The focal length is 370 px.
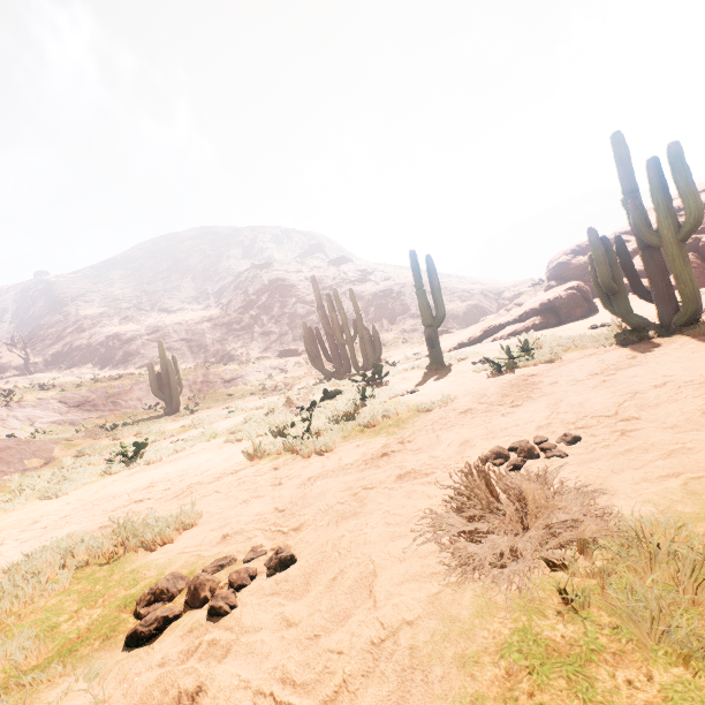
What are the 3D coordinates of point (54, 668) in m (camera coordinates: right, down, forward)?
(-1.39, 1.47, 1.71)

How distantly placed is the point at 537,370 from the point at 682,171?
3.88 m

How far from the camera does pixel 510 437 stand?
325 centimetres

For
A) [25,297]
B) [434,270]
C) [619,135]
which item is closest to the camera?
[619,135]

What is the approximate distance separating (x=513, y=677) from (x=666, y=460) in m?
1.78

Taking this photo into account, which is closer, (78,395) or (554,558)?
(554,558)

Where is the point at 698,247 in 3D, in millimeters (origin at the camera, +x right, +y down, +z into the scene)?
(13583, -4140, 14556)

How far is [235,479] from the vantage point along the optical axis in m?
4.34

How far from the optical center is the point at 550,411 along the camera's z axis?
381 cm

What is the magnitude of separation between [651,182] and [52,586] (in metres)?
9.35

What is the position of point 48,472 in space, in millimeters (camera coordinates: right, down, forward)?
(-7658, 3034, 9248)

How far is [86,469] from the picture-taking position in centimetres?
840

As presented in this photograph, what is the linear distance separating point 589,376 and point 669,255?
343cm

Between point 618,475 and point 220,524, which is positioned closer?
point 618,475

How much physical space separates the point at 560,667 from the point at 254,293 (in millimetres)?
63208

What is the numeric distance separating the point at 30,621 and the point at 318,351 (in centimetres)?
1700

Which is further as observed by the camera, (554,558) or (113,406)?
(113,406)

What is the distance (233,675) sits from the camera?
136cm

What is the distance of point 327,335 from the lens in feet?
64.1

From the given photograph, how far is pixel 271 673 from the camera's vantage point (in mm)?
1362

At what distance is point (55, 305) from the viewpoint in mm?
67893

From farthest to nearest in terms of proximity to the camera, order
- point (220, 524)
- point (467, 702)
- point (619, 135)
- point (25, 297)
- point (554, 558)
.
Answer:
point (25, 297), point (619, 135), point (220, 524), point (554, 558), point (467, 702)

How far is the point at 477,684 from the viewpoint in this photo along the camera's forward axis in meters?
1.13
